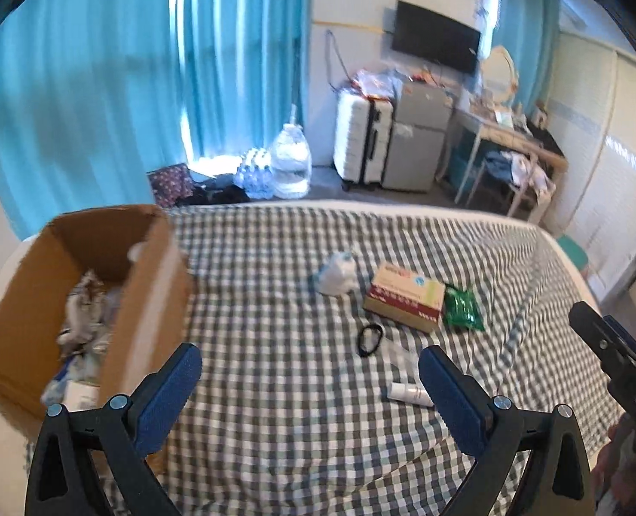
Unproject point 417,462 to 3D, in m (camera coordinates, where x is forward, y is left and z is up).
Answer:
(0.208, -0.112, -0.221)

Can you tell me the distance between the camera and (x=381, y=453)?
217 mm

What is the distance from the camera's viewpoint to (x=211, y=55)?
133.7cm

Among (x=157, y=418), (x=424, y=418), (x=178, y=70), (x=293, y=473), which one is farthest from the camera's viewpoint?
(x=178, y=70)

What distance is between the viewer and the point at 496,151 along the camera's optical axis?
1.42 m

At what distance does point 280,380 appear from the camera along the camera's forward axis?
27.5 cm

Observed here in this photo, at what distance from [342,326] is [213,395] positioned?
7.06 inches

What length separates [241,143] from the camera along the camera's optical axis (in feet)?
6.12

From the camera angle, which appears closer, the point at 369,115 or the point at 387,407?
the point at 387,407

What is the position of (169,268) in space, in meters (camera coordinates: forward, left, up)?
(0.256, 0.161, -0.010)

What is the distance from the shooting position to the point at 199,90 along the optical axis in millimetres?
1481

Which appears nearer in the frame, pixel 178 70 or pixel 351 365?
pixel 351 365

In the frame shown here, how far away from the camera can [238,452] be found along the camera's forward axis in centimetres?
20.8

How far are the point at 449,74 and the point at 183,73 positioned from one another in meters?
1.92

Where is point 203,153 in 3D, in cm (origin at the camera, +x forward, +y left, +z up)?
(184.7, 89.7, 84.5)

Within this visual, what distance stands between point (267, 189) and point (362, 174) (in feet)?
2.07

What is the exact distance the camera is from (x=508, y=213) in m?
1.34

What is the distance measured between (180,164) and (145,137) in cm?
32.4

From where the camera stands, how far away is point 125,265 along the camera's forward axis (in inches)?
11.81

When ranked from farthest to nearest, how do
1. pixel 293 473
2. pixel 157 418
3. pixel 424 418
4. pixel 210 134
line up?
1. pixel 210 134
2. pixel 424 418
3. pixel 293 473
4. pixel 157 418

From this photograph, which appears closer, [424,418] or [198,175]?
[424,418]

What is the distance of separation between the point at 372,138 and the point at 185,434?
1643 mm

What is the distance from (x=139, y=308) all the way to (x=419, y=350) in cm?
31.6
